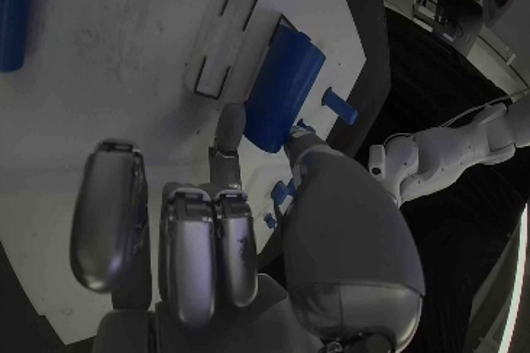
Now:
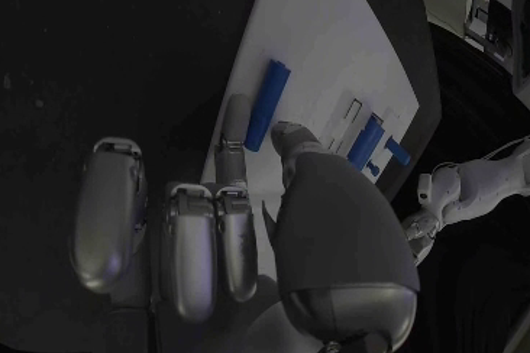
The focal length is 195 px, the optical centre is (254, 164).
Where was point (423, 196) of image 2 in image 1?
[376, 170]
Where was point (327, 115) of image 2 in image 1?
[193, 16]
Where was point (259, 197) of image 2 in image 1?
hidden
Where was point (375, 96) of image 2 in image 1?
[296, 10]
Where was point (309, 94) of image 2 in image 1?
out of view
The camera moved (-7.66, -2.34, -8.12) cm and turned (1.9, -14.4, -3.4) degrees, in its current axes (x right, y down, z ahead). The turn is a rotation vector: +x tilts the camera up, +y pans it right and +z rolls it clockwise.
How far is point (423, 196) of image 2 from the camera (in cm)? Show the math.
Same point in image 1: (376, 170)
Lens distortion: too large to triangulate
Depth by eye ≈ 35.8 cm
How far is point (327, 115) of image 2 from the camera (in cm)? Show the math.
Same point in image 1: (193, 16)
Lens distortion: too large to triangulate
Depth by eye ≈ 17.9 cm
